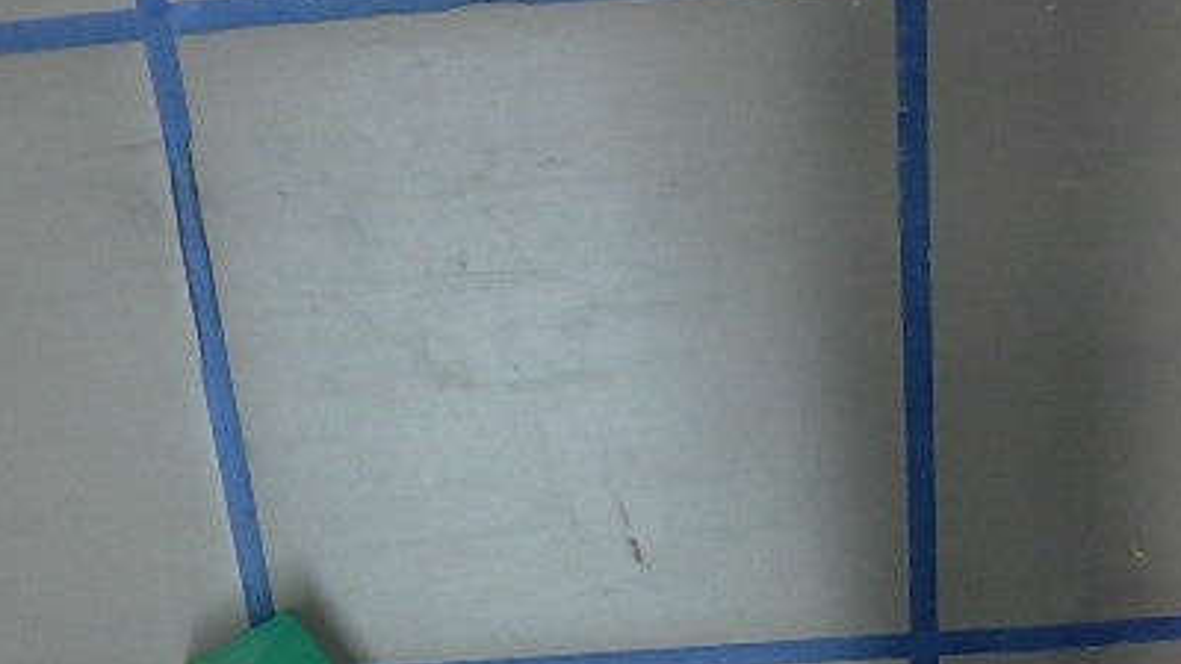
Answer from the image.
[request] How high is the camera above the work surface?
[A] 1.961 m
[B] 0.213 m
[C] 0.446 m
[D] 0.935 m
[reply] C
